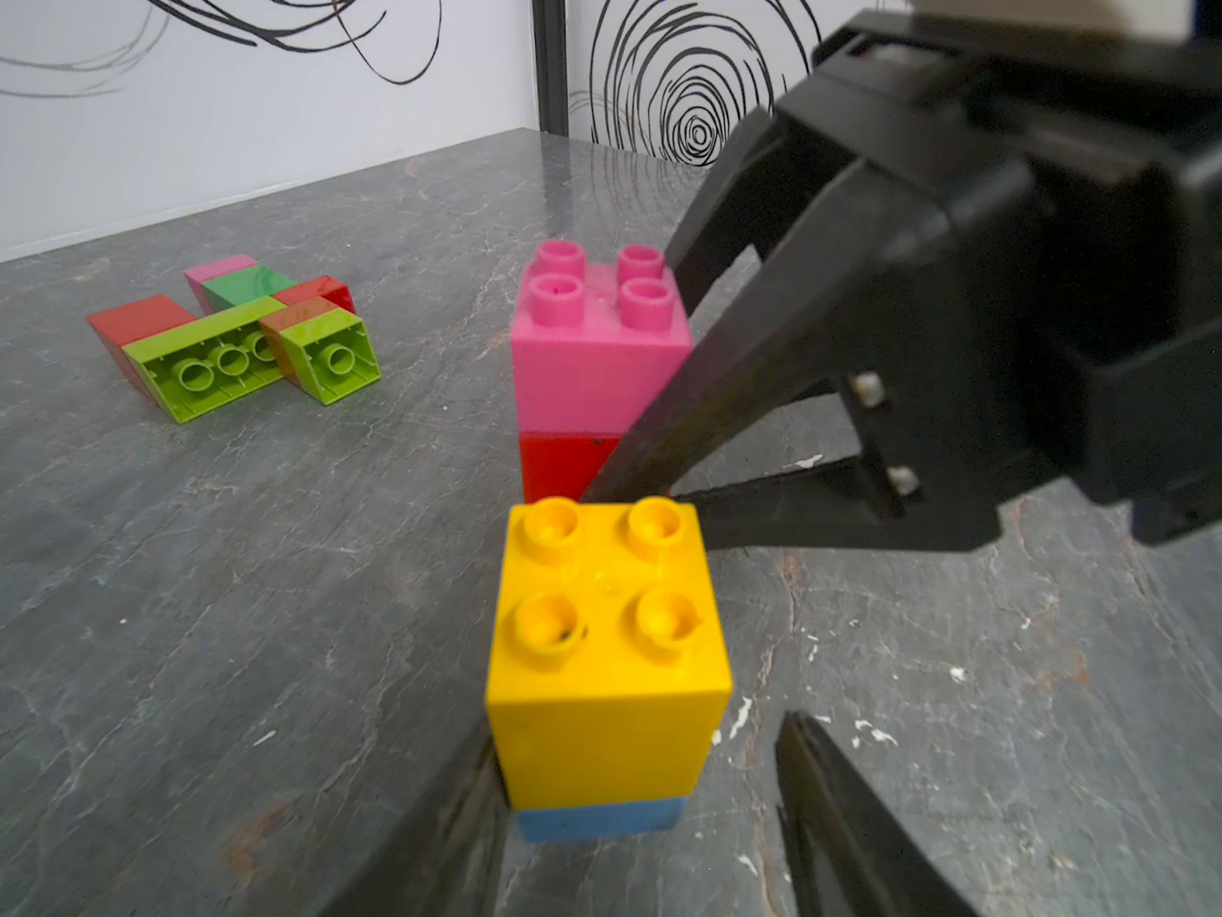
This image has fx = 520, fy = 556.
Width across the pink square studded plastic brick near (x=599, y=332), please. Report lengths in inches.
~1.2 in
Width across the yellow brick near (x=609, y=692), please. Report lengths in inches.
~1.3 in
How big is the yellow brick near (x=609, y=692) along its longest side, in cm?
~4.9 cm
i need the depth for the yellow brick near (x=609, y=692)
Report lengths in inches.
~2.7 in
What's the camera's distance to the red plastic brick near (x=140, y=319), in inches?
~9.6 in
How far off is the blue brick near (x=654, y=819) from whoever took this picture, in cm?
~10.0 cm
